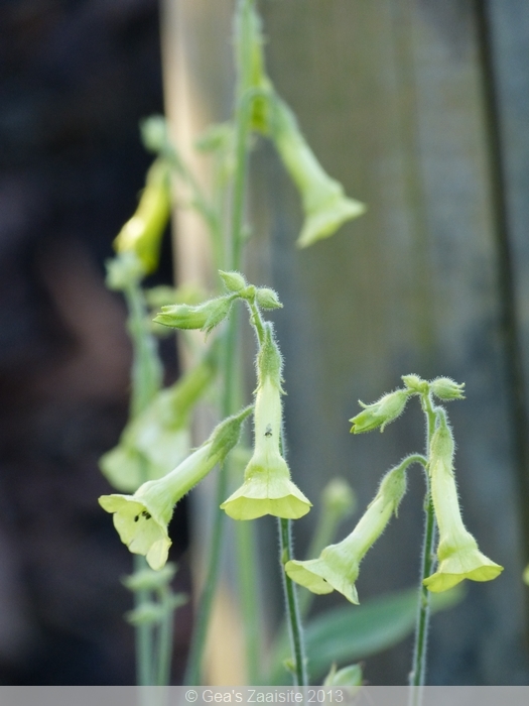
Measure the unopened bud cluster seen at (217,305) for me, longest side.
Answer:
18 mm
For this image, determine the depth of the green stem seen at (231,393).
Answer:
266 mm
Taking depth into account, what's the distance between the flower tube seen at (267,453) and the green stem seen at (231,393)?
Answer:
72 mm
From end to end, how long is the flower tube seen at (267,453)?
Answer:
28 mm
